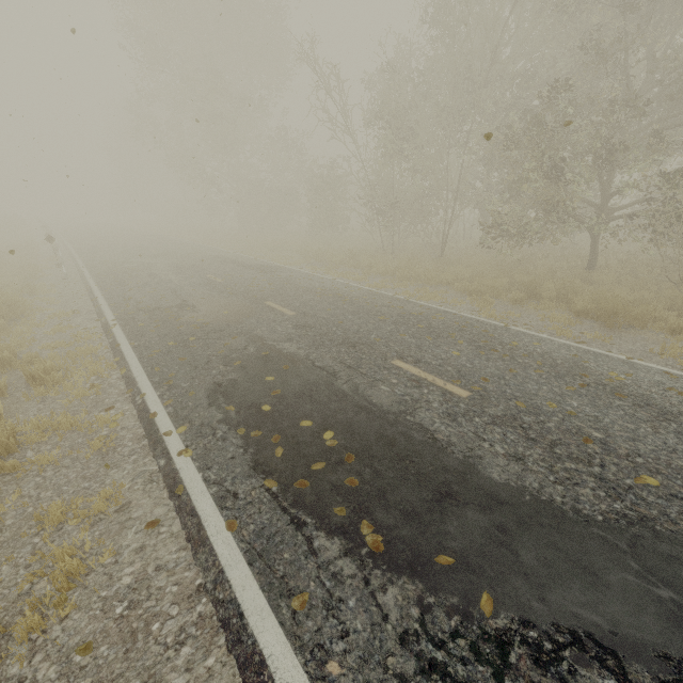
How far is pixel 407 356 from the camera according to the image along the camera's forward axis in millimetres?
6242

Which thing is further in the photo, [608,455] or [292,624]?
[608,455]

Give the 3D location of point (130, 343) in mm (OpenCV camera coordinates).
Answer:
(-4513, 34, 7312)

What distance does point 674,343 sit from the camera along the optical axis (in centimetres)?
707

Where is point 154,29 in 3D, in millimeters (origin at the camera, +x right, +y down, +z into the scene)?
(-12811, -21352, 23359)

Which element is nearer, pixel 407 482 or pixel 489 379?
pixel 407 482

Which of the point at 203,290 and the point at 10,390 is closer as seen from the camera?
the point at 10,390

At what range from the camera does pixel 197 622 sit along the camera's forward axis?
2566mm

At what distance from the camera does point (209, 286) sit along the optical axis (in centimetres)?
1159

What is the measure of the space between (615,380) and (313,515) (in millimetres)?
5254

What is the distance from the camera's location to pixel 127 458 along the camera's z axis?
4.25m

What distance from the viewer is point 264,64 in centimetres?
2577

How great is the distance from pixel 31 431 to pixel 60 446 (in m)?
0.74

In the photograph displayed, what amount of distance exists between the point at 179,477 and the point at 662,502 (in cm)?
486

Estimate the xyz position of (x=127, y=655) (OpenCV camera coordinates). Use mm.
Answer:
(-1516, 2227, 2420)

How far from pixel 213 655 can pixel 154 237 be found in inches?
1235

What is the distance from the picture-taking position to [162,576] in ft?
9.52

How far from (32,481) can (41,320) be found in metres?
7.47

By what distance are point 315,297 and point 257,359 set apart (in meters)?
4.27

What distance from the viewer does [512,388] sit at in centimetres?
517

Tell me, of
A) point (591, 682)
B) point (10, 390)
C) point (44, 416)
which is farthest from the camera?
point (10, 390)

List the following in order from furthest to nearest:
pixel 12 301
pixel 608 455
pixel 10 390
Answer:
1. pixel 12 301
2. pixel 10 390
3. pixel 608 455

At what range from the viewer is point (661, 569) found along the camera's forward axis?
8.73 ft
